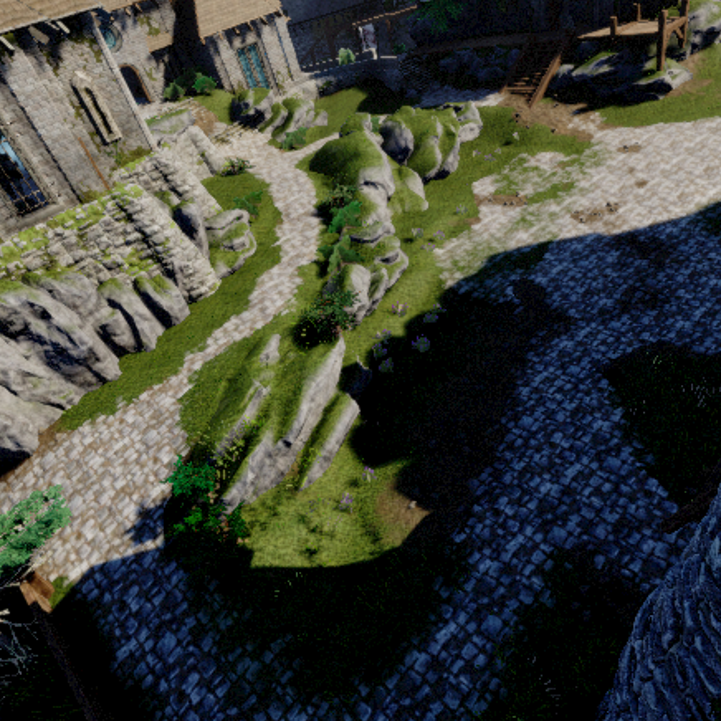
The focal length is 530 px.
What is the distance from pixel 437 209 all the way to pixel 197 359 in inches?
611

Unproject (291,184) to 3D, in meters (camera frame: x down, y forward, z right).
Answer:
(-9.98, 29.66, -3.83)

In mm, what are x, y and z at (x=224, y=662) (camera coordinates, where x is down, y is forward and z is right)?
(7114, 12920, -3211)

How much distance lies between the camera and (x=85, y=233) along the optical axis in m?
20.5

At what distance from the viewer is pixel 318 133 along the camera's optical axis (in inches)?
1478

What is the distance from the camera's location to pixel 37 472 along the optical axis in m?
18.2

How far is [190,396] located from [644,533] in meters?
14.1

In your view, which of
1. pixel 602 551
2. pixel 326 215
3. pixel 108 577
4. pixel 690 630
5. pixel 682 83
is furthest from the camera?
pixel 682 83

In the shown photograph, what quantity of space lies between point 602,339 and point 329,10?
59.9 metres

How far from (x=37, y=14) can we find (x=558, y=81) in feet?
96.4

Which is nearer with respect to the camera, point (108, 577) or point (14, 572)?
point (14, 572)

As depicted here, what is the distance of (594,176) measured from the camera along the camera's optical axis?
26972 mm

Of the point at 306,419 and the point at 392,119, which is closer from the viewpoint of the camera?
the point at 306,419

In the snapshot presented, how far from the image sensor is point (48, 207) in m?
19.9

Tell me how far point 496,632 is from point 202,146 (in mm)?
30110

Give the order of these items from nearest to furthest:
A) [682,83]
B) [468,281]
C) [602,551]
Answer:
[602,551] → [468,281] → [682,83]

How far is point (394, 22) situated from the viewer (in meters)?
57.5

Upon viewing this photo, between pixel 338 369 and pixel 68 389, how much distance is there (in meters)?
9.81

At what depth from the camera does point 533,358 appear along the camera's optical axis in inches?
725

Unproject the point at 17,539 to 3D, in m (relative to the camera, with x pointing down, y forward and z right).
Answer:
(4.06, 12.59, -7.82)

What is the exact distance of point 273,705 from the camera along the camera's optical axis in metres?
12.2

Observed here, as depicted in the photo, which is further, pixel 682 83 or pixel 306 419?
pixel 682 83

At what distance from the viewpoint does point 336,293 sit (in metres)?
19.8
